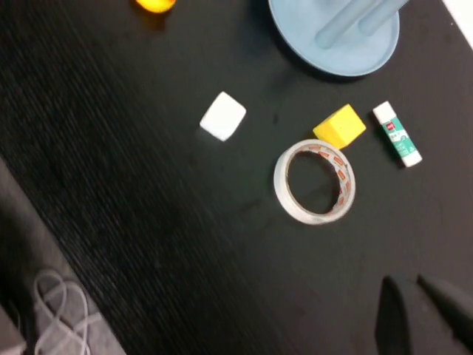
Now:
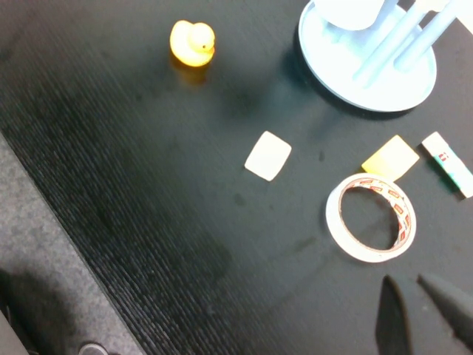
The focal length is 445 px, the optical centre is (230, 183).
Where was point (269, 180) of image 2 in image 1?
[222, 140]
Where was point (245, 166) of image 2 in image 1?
[200, 124]
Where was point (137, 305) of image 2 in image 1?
[87, 257]
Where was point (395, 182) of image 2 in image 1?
[340, 149]
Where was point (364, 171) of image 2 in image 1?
[314, 136]
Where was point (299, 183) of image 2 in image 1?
[252, 145]
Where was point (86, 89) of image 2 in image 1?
[38, 30]
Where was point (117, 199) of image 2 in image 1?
[69, 152]
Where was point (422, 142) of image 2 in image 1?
[373, 109]
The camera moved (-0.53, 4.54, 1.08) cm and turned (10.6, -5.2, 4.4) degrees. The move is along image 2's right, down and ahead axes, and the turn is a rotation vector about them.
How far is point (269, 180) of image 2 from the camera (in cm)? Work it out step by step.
In image 1: (222, 140)
Lens distortion: small
Without the rotation = (222, 140) rotated by (-10.6, 5.2, -4.4) degrees = (262, 222)
Shift in y = 222 - 180 = 42 px
Pixels from centre = 222 - 183 = 39 px
Depth = (focal length · move down - pixels from centre · move ahead) / shift = (445 · 4.54 - 39 · 1.08) / 42 = (2020.3 - 42.12) / 42 = 1978.18 / 42 = 47.1 cm
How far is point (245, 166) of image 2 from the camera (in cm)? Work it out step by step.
In image 1: (200, 124)
Lens distortion: small
Without the rotation = (200, 124) rotated by (-10.6, 5.2, -4.4) degrees = (239, 208)
Shift in y = 208 - 166 = 42 px
Pixels from centre = 208 - 183 = 25 px
Depth = (focal length · move down - pixels from centre · move ahead) / shift = (445 · 4.54 - 25 · 1.08) / 42 = (2020.3 - 27) / 42 = 1993.3 / 42 = 47.5 cm
